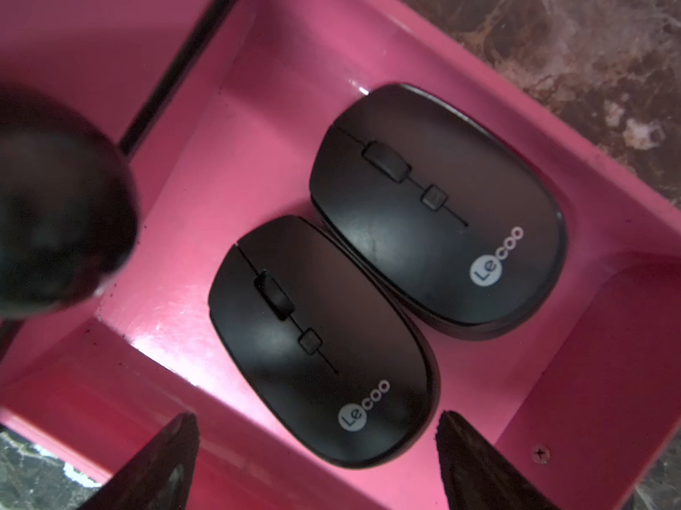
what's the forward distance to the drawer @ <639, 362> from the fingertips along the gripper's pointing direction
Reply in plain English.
Roughly 1.2 centimetres.
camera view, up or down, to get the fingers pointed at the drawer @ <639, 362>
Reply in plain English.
Move up in the image.
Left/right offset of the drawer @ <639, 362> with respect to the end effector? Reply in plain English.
11.1 centimetres right, approximately.
